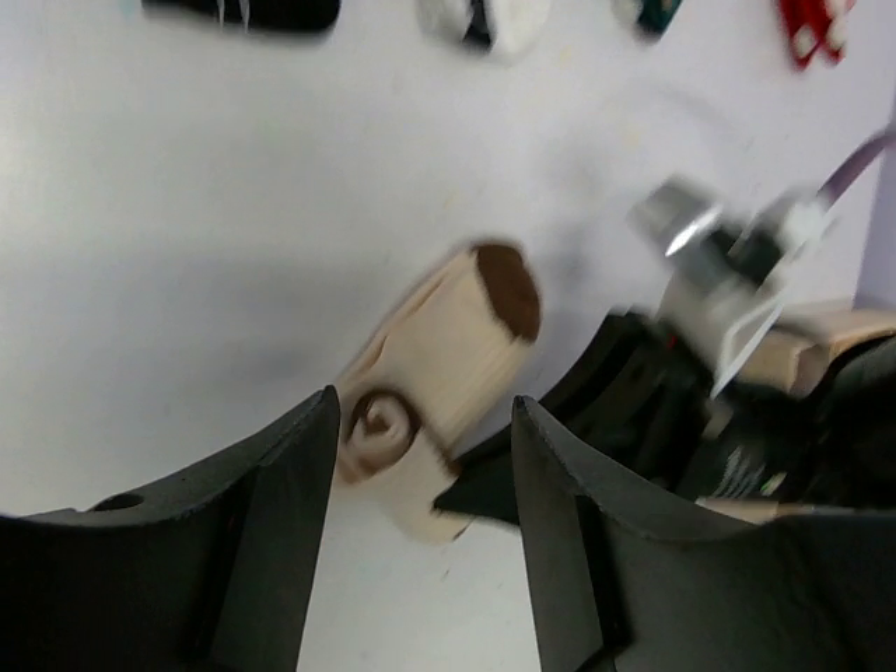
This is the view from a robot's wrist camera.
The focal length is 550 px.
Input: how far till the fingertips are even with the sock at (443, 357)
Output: 9.1 centimetres
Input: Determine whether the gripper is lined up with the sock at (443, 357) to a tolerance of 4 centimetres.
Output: Nope
